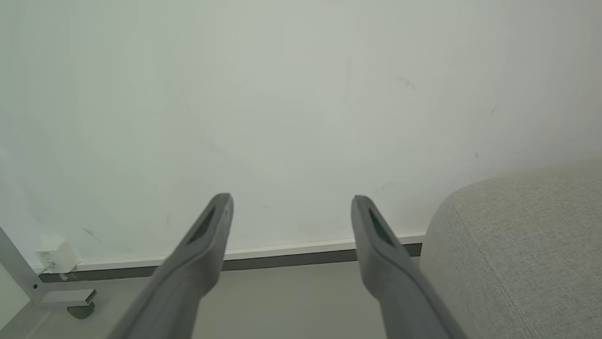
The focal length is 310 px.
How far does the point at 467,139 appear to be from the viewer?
61.3cm

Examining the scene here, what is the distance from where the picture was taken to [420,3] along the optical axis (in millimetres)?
521

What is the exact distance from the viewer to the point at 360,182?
0.683 m

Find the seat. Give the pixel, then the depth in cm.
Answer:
(568, 272), 24.7 cm

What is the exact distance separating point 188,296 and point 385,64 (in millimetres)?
575

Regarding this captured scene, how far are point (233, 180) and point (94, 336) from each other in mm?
530

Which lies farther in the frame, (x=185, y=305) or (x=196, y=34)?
(x=196, y=34)

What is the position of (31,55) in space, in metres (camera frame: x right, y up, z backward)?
(-0.585, 0.249, -0.634)

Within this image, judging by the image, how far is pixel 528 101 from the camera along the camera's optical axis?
56.8 centimetres

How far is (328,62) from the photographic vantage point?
0.580m

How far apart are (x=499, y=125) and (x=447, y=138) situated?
3.83 inches

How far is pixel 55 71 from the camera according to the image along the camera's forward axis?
64.6cm

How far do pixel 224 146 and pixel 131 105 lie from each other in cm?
21.9

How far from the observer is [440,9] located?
522mm

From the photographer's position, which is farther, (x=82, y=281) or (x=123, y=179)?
(x=82, y=281)

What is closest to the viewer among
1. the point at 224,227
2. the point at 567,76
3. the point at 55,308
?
the point at 224,227

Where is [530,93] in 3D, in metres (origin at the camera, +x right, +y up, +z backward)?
(0.423, 0.141, -0.561)

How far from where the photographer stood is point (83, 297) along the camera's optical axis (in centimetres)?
74.6
